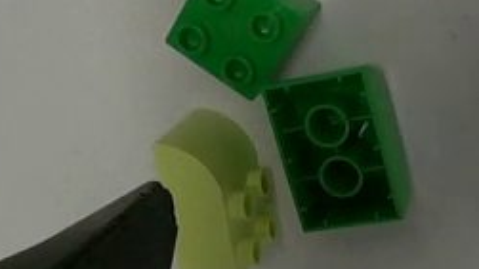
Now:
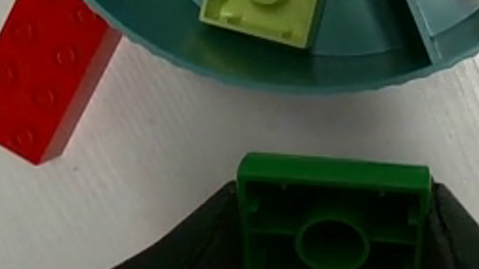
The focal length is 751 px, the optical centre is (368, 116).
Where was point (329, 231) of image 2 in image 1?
moved
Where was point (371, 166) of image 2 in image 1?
moved
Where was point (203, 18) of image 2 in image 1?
out of view
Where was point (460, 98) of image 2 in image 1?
out of view
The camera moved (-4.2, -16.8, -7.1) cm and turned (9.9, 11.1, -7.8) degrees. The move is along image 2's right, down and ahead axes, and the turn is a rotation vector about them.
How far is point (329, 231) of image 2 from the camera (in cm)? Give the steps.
In image 1: it moved, so can't triangulate
Estimated depth ≈ 14.4 cm
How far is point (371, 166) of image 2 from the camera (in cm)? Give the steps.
In image 1: it moved, so can't triangulate
Estimated depth ≈ 13.8 cm
